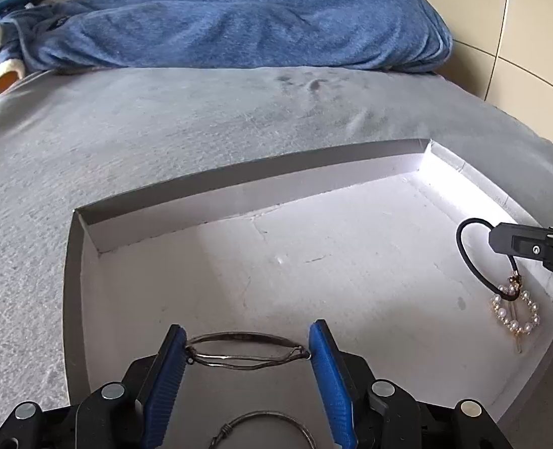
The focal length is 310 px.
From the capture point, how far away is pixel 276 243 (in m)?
0.188

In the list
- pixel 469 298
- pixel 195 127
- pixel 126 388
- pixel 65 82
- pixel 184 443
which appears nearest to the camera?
pixel 126 388

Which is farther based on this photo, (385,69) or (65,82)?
(385,69)

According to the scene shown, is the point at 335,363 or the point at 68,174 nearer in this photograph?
the point at 335,363

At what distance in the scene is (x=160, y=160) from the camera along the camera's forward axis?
26.8 centimetres

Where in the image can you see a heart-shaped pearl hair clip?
(516, 315)

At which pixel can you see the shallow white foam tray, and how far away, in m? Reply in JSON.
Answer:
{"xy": [350, 274], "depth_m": 0.174}

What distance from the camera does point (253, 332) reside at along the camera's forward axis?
0.138 meters

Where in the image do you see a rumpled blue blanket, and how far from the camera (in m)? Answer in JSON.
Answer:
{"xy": [240, 17], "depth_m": 0.681}

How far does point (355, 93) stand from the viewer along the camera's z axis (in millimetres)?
513

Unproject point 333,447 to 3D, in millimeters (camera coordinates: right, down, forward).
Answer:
(25, 88, 99)

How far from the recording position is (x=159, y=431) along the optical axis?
0.205ft

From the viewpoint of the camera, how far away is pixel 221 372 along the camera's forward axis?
0.399 feet

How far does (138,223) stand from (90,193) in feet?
0.292

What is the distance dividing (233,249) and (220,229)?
0.065 feet

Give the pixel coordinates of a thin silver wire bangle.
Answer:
[247,356]

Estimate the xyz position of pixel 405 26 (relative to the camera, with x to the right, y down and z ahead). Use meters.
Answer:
(0.394, -0.600, 0.734)

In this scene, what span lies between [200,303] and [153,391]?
0.269ft

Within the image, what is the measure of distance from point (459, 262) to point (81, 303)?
22.8 centimetres

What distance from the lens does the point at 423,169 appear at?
269mm

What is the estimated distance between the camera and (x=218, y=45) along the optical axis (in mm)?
691
